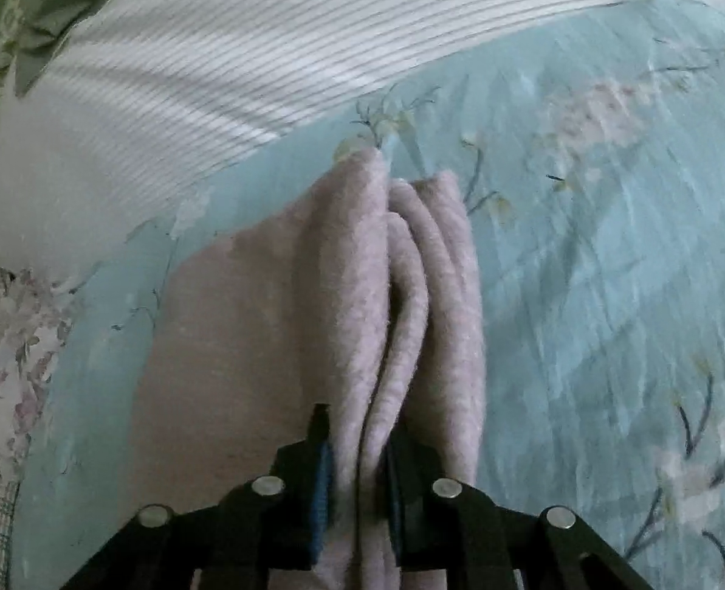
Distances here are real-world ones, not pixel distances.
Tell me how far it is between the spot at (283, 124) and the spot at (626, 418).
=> About 36.9 cm apart.
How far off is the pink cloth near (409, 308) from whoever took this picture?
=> Roughly 11.7 cm from the viewpoint.
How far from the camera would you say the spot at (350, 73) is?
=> Somewhere near 30.1 cm.
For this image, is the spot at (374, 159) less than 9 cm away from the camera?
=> no
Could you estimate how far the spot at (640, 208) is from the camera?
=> About 13.5 cm.
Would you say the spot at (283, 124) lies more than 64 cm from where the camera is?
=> no
